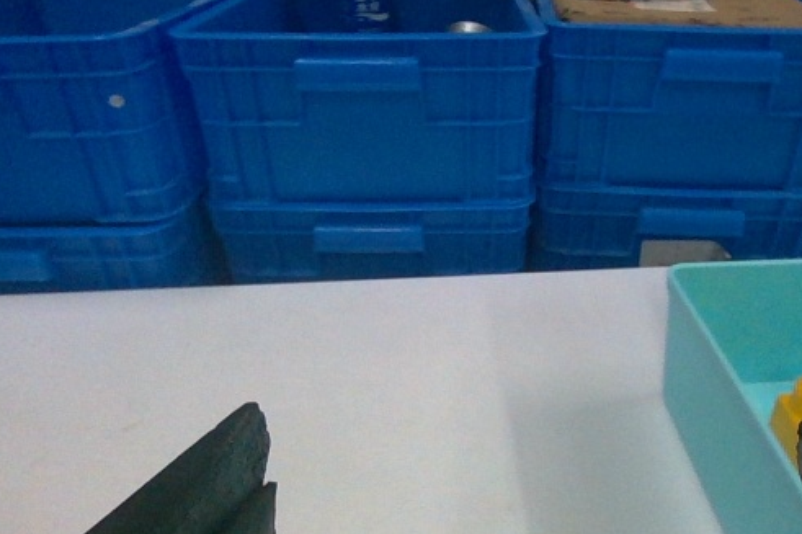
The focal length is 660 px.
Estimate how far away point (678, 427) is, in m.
0.436
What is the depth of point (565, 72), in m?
0.609
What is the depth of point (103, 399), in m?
0.471
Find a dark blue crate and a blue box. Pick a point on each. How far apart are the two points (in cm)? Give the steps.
Dark blue crate: pixel (650, 106), depth ≈ 62.2 cm
Blue box: pixel (417, 111), depth ≈ 57.9 cm
Gap across the image ≈ 21.6 cm
Depth gap = 62.2 - 57.9 = 4.3 cm
Distance = sqrt(gap across the image^2 + depth gap^2) = sqrt(21.6^2 + 4.3^2) = 22.0 cm
